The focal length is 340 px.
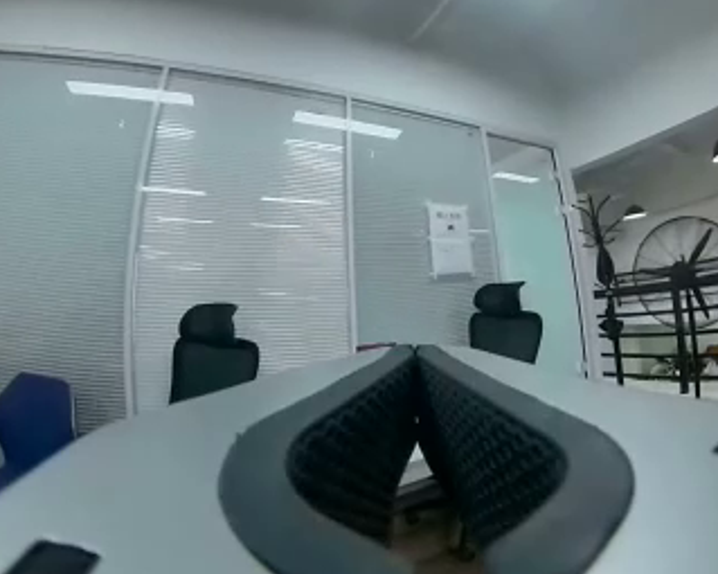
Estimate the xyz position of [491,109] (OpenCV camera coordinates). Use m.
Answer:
(1.050, -1.387, 2.301)

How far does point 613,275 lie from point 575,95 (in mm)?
1768

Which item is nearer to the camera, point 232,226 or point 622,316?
point 232,226

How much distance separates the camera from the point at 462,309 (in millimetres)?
2121

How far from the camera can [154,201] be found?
153.0 centimetres

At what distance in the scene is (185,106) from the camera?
1.559 metres

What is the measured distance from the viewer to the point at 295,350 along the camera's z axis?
1.769 metres

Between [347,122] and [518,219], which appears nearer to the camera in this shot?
[347,122]

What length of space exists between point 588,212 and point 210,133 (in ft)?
8.918

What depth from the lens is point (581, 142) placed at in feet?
8.034

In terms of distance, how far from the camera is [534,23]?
2222 mm

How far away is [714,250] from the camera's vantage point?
155.6 cm

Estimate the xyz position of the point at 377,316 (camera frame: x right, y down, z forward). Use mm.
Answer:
(96, 161, 1915)

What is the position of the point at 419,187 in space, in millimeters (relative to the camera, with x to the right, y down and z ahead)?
(374, -611, 2040)

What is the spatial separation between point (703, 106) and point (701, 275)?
126.6 centimetres

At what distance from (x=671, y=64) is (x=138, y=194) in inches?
147.12

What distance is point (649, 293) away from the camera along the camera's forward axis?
194.3cm

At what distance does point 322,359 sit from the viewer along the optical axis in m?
1.812

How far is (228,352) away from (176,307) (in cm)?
41.0

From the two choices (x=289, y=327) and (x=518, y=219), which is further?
(x=518, y=219)

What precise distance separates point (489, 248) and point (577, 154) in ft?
4.630
